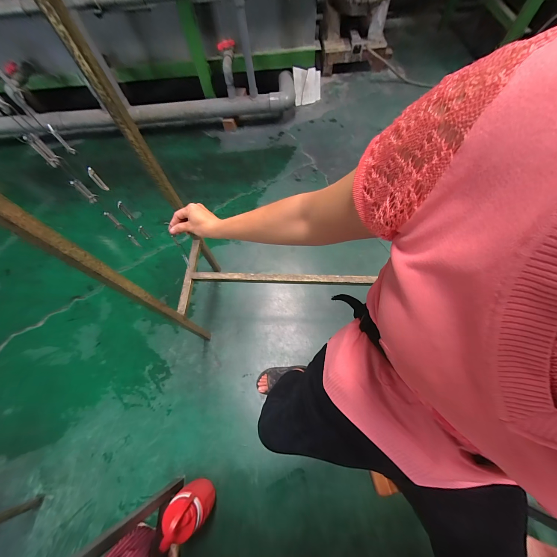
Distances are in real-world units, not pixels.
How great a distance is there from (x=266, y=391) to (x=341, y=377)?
2.600ft

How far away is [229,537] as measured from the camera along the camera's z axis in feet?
2.797

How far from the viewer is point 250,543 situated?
2.767 ft

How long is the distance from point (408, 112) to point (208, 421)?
3.905ft

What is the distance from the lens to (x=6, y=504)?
93.5 cm

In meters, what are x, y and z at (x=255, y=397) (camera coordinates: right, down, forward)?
(-0.104, 0.531, 1.069)

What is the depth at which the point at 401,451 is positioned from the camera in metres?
0.300

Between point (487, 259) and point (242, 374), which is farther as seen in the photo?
point (242, 374)

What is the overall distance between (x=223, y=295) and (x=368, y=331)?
989mm

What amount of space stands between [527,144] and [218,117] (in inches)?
86.44

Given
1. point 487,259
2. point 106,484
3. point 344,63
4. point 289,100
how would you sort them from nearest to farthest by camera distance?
point 487,259, point 106,484, point 289,100, point 344,63

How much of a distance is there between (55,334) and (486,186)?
1.729 m

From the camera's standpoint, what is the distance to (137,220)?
148.1cm

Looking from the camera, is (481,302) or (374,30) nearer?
(481,302)

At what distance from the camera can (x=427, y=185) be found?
6.36 inches

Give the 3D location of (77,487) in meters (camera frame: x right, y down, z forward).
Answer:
(-0.809, 0.841, 0.963)

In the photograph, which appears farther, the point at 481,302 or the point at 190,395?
the point at 190,395

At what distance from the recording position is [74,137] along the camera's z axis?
1933 millimetres

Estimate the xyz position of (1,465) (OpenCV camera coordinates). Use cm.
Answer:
(-115.1, 77.7, 99.8)

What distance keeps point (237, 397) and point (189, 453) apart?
275 millimetres

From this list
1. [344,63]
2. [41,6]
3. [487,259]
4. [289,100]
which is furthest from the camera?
[344,63]

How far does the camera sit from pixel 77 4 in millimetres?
1389

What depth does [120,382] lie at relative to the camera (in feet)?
3.683
